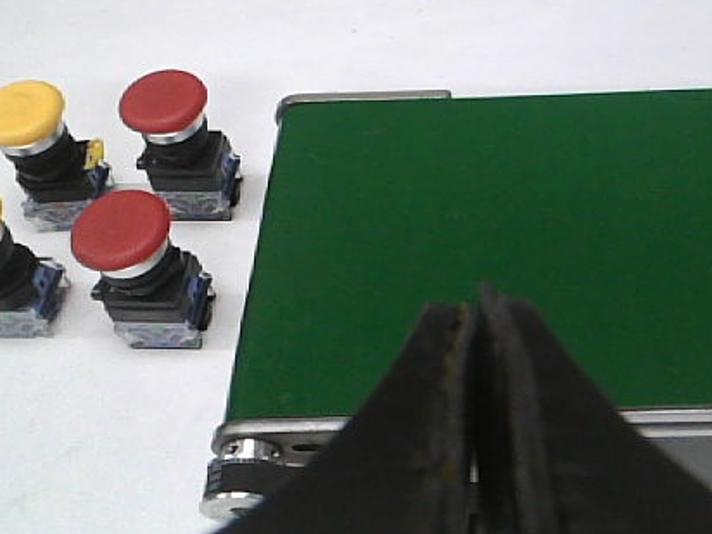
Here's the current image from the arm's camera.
Prompt: To tow the yellow button at <23, 113> farther from the red button cap at <165, 101>, which way should the robot drag it, left or right?
Response: Left.

Prompt: Sweeping your eyes right to left across the picture, which one do you see second, the red button cap at <165, 101> or the yellow button at <23, 113>?
Response: The yellow button.

